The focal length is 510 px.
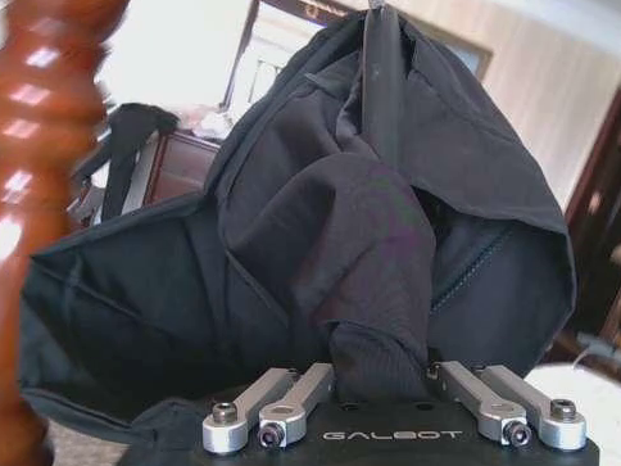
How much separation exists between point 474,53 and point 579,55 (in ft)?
2.551

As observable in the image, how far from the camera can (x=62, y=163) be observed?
1.054 ft

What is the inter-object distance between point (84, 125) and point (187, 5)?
318.1cm

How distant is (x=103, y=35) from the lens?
0.322 metres

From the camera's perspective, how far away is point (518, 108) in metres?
3.443

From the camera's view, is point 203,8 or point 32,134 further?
point 203,8

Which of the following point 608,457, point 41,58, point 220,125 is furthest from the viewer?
point 220,125

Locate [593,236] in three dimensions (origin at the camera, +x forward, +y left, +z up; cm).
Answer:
(351.7, -205.6, -2.7)

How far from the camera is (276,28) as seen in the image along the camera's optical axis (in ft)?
10.396

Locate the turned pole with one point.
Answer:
(21, 249)

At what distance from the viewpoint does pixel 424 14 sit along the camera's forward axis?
128.37 inches

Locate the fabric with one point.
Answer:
(380, 353)

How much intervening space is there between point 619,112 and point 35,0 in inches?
153.19

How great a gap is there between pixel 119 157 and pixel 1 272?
7.618 feet

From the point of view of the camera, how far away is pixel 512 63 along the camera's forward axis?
336.8 cm

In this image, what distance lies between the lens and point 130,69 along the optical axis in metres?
3.209

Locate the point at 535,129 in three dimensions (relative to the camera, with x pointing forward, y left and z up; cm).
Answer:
(348.4, -159.9, 73.9)

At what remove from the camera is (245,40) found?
124.88 inches

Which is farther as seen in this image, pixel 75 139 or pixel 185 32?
pixel 185 32
